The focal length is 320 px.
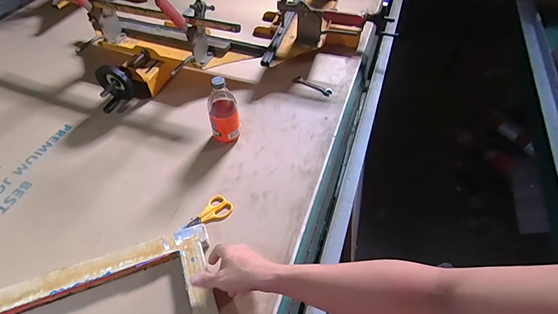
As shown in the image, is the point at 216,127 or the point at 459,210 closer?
the point at 216,127

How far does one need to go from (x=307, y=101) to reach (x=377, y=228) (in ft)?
4.182

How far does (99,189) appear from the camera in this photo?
0.674 meters

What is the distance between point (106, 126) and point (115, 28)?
1.047ft

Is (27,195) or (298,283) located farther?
(27,195)

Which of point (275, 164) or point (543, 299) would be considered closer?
point (543, 299)

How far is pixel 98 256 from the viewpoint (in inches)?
22.75

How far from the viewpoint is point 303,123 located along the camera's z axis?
802mm

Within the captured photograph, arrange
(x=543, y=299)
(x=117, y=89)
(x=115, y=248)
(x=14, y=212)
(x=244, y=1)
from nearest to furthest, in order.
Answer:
(x=543, y=299), (x=115, y=248), (x=14, y=212), (x=117, y=89), (x=244, y=1)

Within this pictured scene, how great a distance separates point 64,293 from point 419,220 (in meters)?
1.786

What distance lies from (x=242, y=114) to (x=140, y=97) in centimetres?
28.2

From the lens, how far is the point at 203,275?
1.692 ft

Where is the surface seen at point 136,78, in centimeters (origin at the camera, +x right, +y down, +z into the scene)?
(-36.6, -20.2, 81.1)

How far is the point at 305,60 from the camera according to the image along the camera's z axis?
37.41 inches

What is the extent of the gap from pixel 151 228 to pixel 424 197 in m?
1.677

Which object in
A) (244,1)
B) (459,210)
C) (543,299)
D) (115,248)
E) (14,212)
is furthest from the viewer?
(459,210)

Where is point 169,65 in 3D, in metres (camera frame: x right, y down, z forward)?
(-0.303, -0.253, 0.877)

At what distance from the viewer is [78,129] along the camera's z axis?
788mm

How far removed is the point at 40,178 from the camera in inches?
27.53

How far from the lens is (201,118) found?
2.660ft

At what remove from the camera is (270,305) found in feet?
1.822

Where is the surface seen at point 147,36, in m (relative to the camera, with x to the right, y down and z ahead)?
(-0.390, -0.361, 0.942)

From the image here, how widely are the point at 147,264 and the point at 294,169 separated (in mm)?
348
